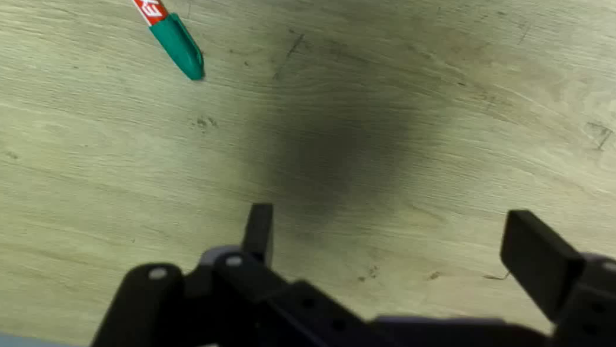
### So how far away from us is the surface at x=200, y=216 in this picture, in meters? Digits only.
0.438

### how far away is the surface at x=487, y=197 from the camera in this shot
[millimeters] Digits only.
434

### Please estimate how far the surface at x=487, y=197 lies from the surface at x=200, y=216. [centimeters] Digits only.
28.9

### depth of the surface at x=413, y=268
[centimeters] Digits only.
48.0

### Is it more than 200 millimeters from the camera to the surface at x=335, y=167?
yes

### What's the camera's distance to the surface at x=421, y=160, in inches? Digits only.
16.2

